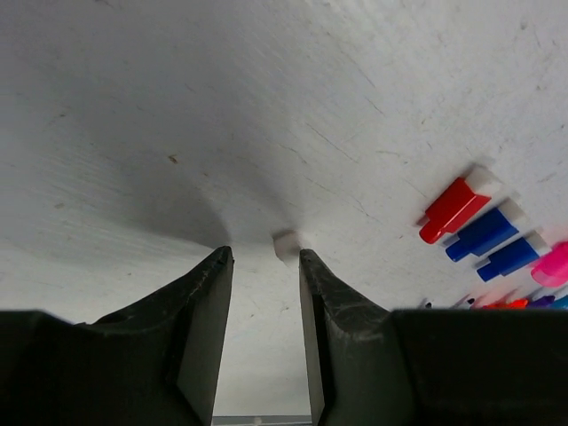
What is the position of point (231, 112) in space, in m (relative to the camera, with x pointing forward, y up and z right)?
(0.105, 0.031, -0.014)

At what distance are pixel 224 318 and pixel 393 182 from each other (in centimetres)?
8.8

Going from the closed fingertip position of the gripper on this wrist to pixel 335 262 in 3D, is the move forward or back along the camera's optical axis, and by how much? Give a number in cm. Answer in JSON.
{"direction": "forward", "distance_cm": 3.2}

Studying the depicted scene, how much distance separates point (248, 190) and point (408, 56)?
6.9cm

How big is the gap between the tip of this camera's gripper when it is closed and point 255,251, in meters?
0.012

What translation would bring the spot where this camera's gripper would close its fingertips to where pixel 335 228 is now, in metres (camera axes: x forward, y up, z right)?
(0.010, 0.011, 0.032)

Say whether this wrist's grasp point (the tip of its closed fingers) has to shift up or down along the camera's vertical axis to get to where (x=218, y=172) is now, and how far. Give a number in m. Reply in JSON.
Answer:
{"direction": "up", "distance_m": 0.032}

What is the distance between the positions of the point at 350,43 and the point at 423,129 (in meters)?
0.047

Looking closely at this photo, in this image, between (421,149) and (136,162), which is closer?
(136,162)

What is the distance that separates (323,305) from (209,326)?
42 mm

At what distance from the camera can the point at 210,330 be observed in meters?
0.110

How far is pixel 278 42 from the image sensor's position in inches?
3.63

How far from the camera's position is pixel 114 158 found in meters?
0.109

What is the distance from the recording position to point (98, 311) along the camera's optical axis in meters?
0.171

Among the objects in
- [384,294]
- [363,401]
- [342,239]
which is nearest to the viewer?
[363,401]

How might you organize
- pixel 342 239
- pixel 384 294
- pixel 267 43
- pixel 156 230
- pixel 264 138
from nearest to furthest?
pixel 267 43 → pixel 264 138 → pixel 156 230 → pixel 342 239 → pixel 384 294

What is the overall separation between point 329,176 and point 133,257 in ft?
0.288

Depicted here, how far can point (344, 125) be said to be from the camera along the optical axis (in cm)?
11.8

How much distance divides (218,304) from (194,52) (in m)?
0.082

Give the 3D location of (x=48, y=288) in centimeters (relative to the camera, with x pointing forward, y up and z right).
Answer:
(14.9, -3.1, -9.9)

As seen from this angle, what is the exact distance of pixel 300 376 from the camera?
318mm

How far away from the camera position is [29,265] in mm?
136

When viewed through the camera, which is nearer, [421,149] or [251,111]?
[251,111]

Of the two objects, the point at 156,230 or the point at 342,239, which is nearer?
the point at 156,230

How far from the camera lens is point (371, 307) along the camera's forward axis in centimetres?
8.3

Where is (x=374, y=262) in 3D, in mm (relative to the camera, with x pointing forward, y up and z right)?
(190, -25, 53)

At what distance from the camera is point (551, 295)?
29.4cm
